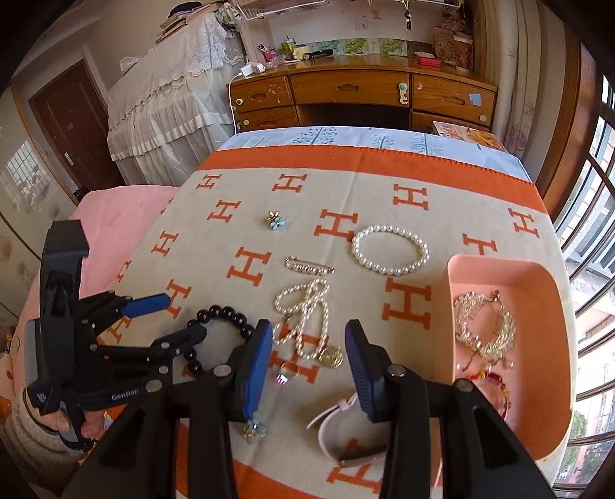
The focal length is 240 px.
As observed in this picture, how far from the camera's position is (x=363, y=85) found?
691mm

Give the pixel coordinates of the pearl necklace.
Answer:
(304, 319)

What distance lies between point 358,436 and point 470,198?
12.17 inches

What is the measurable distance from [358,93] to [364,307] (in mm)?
897

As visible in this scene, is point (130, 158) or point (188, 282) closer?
point (188, 282)

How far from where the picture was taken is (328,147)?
374 mm

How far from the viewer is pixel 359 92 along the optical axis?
2.383 ft

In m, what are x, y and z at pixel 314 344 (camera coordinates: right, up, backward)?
(0.005, -0.070, -0.197)

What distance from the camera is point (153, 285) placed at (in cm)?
27.7

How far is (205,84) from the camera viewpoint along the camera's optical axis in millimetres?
871

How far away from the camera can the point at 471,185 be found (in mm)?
268

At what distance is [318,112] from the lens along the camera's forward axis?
90.2cm

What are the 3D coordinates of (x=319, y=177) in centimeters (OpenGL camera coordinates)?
(1.6, 12.7, -32.8)

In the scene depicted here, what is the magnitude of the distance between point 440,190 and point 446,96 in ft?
2.244

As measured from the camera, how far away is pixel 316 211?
289 mm

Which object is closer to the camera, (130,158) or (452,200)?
(452,200)

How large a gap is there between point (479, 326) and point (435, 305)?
48 millimetres

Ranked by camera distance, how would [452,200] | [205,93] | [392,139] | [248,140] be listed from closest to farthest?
[452,200] < [392,139] < [248,140] < [205,93]
